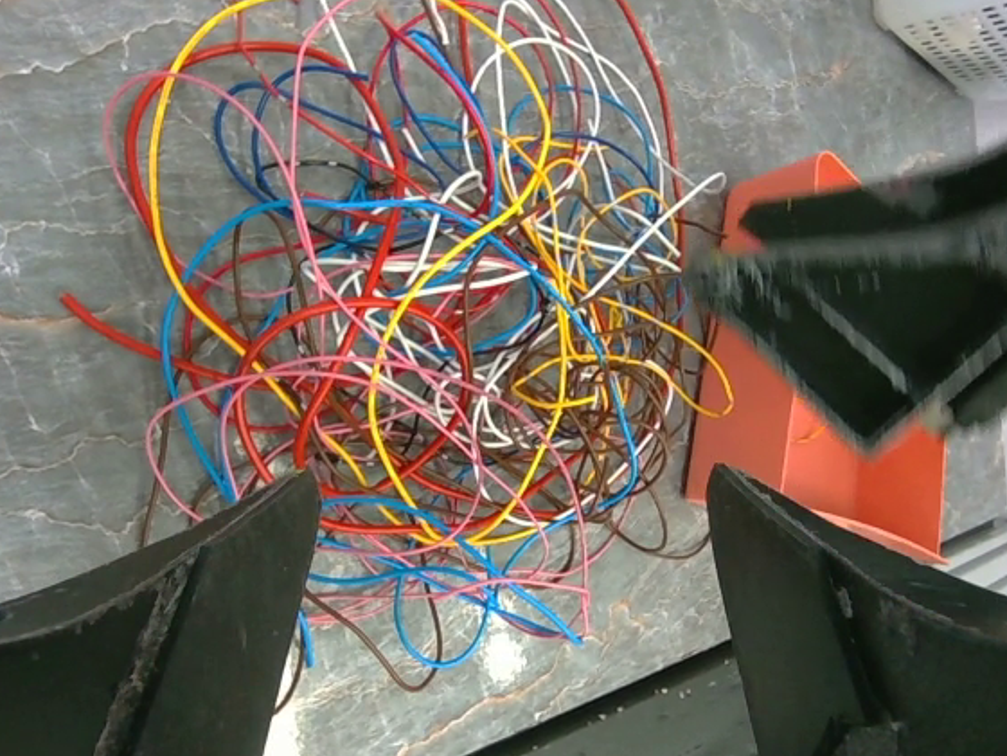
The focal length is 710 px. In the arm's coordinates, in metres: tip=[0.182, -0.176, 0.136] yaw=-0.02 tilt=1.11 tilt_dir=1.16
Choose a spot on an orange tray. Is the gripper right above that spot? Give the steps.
Orange tray: at (887, 495)
Spot straight below the gripper: (292, 480)
Gap right in the image ≈ 0.395 m
Gap up in the image ≈ -0.015 m
Image right, in the arm's axes = (cos(yaw), sin(yaw)) = (cos(-0.02), sin(-0.02)) = (1.000, -0.020)
Image up, in the arm's axes = (-sin(yaw), cos(yaw)) = (0.020, 1.000)
Move = gap right · image right + gap up · image up = 0.395 · (1.000, -0.020) + (-0.015) · (0.020, 1.000) = (0.395, -0.023) m
Target = tip + move = (0.182, -0.176) + (0.395, -0.023) = (0.577, -0.199) m
Distance to move = √(0.395² + (-0.023)²) = 0.396 m
Lined up (within 0.02 m)? 0.396 ≥ 0.02, so no
